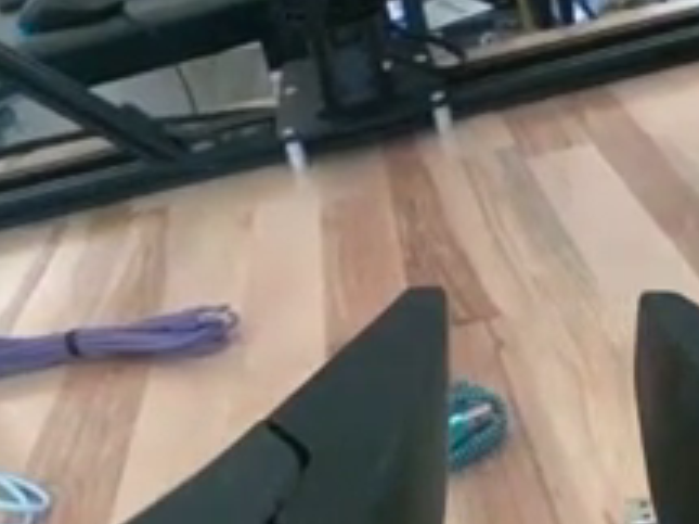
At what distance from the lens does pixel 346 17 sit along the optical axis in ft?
2.40

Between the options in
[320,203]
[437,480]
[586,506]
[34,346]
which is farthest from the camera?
[320,203]

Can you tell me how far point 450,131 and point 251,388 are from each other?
31.0cm

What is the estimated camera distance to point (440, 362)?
91 mm

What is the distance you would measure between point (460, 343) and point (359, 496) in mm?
424

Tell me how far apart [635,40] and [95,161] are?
16.56 inches

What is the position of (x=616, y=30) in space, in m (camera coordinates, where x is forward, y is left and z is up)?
(0.810, -0.209, 0.180)

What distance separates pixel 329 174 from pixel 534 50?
20.8cm

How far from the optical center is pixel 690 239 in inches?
20.40

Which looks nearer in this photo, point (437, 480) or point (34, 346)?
point (437, 480)

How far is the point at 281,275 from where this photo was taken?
59.7 cm

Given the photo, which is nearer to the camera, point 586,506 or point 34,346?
point 586,506

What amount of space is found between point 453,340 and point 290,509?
0.43 m

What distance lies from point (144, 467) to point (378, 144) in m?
0.36

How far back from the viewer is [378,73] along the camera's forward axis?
0.76 m

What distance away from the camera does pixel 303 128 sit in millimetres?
755

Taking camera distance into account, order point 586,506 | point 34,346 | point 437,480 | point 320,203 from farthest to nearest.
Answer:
point 320,203 → point 34,346 → point 586,506 → point 437,480

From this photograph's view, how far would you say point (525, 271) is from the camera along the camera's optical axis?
53.0cm

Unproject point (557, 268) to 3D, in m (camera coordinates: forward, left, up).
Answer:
(0.525, -0.104, -0.003)

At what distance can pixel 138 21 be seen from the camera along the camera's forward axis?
3.549 ft

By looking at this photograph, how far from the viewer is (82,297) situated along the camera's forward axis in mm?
635

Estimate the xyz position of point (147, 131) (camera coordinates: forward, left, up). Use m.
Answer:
(0.770, 0.140, 0.093)
